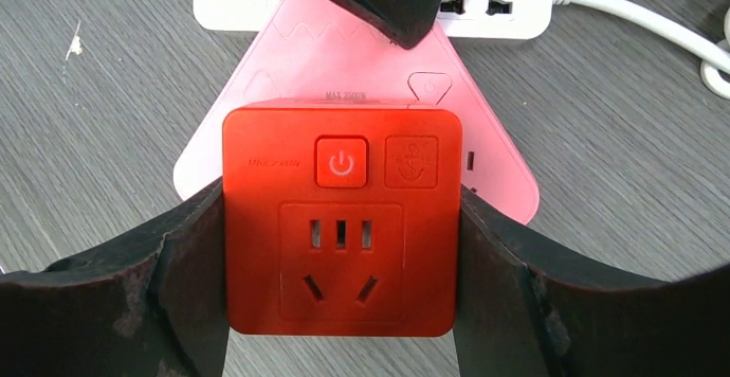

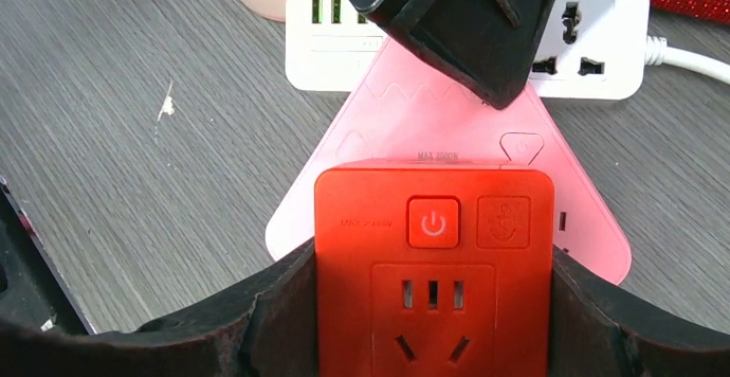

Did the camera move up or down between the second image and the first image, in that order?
Down
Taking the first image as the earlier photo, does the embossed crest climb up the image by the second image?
No
